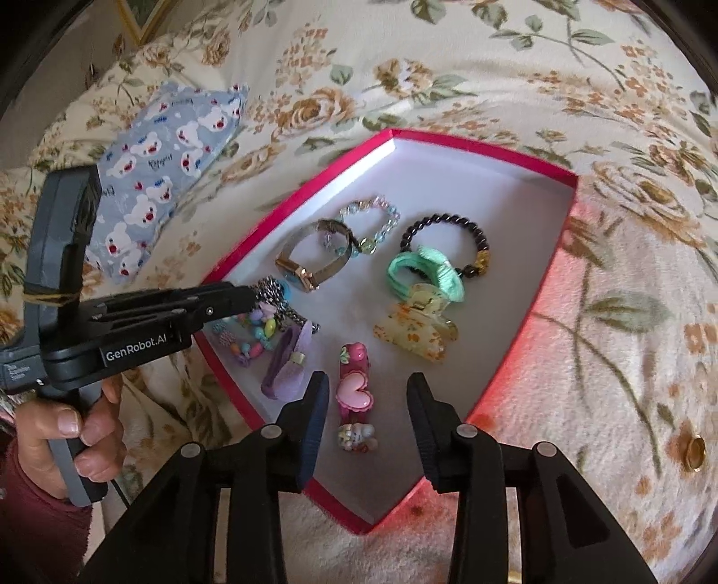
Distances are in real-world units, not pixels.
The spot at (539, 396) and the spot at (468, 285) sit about 8.0 cm from each other.
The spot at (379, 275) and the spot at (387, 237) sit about 3.7 cm from each other.
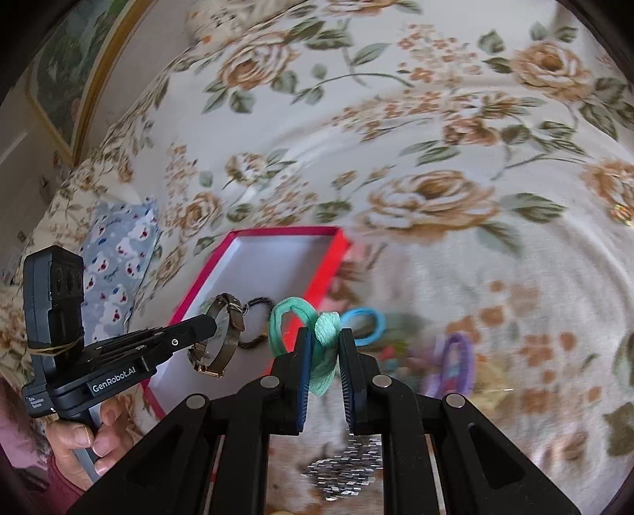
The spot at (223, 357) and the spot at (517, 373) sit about 19.4 cm from each other.
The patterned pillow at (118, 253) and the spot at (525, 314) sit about 87.0 cm from each other.
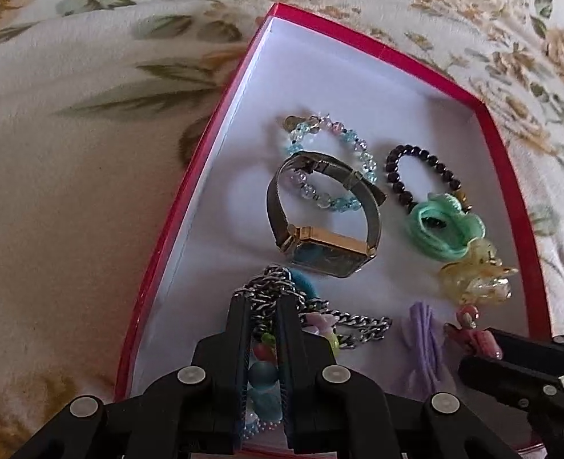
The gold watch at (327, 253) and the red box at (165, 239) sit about 6.8 cm from each other.
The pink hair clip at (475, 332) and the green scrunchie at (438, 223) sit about 7.3 cm from each other.
